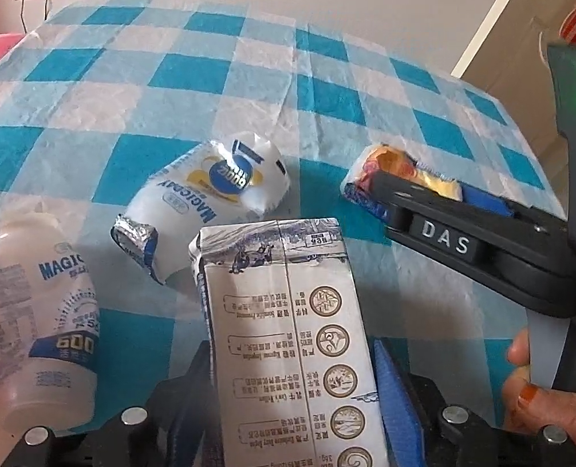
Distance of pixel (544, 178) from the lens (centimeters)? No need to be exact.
Approx. 33 cm.
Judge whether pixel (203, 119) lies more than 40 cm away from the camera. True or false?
False.
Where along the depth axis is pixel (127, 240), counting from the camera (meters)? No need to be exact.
Approx. 0.14 m.
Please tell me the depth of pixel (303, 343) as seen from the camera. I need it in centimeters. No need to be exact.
Approx. 11 cm.
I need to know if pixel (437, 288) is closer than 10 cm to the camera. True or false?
False.
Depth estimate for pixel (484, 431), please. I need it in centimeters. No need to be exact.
Approx. 6 cm.
